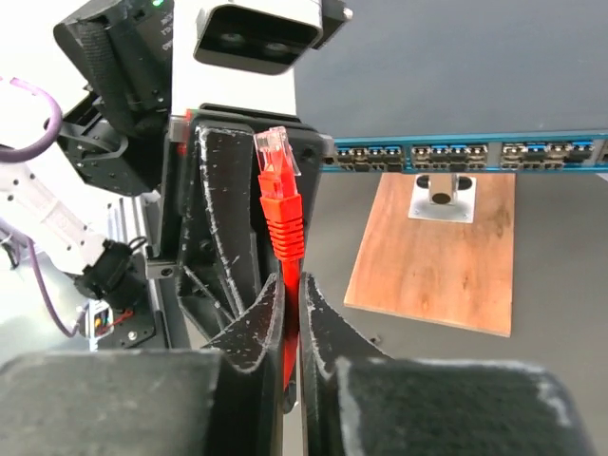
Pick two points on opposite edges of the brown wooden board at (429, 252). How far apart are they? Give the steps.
Physical size ≈ 22.2 cm
Edge pixels: (359, 250), (512, 255)
Size in the image = √((512 − 359)² + (255 − 250)²) = 153 px
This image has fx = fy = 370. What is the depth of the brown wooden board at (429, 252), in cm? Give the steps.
Distance = focal length × physical size / size in the image = 370 × 22.2 / 153 = 53.7 cm
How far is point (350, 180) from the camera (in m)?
0.72
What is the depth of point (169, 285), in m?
0.68
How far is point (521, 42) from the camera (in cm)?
33.2
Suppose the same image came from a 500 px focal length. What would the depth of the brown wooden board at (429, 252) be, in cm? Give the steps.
Distance = focal length × physical size / size in the image = 500 × 22.2 / 153 = 72.5 cm
